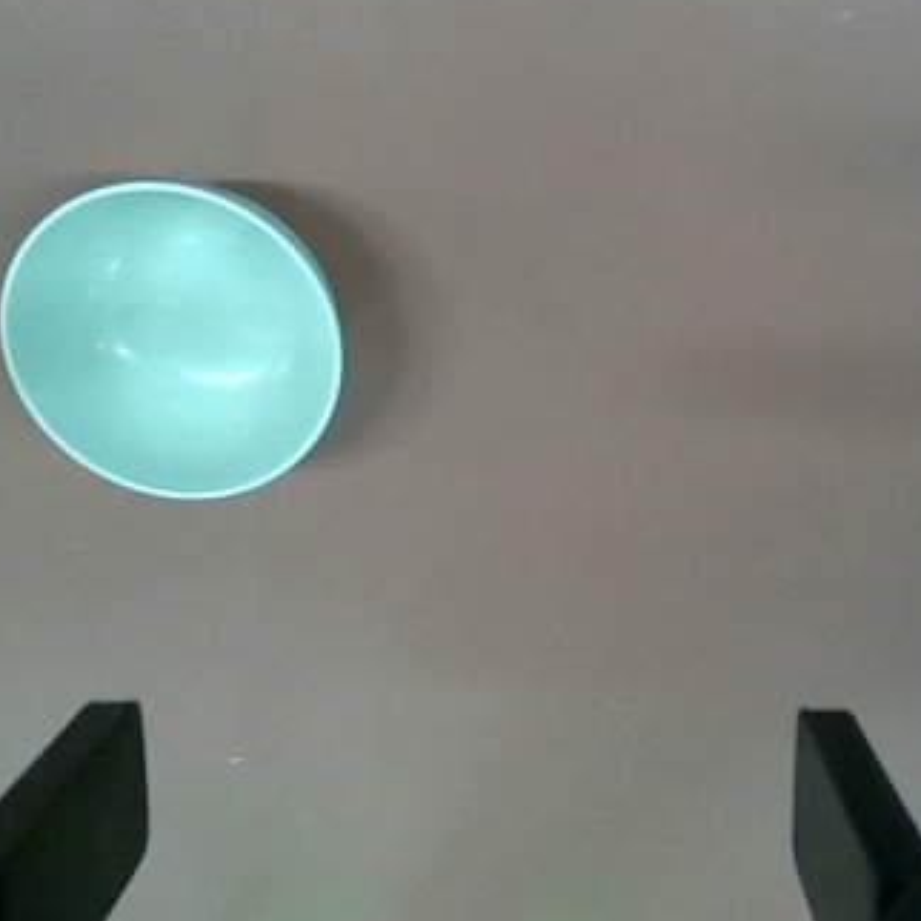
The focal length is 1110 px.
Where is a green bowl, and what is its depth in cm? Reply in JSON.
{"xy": [167, 318], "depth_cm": 48.5}
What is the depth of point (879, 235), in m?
0.475
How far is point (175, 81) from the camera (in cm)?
45.3
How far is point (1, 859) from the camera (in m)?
0.112
